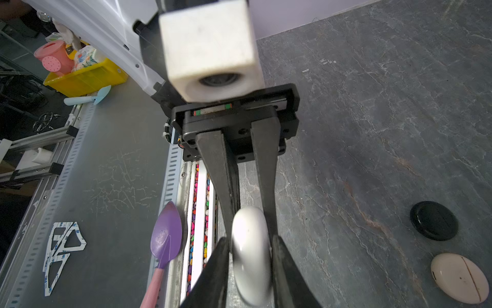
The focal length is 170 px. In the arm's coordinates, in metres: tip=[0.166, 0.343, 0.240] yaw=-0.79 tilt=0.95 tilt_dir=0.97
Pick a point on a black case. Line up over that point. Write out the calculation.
Black case: pixel (434, 220)
Where the gripper would land: (247, 246)
Gap right in the picture ≈ 0.215 m
Gap up in the picture ≈ 0.022 m
Picture right, in the arm's axes = (cos(yaw), sin(yaw)) = (cos(-0.79), sin(-0.79)) = (0.704, -0.710)
Picture up, in the arm's axes = (-sin(yaw), cos(yaw)) = (0.710, 0.704)
Move = gap right × picture right + gap up × picture up = 0.215 × (0.704, -0.710) + 0.022 × (0.710, 0.704) = (0.167, -0.137) m
New position = tip + move = (0.166, 0.343) + (0.167, -0.137) = (0.333, 0.206) m
Distance to move = √(0.167² + (-0.137)²) = 0.216 m
Lined up already (within 0.02 m)? 0.216 ≥ 0.02, so no
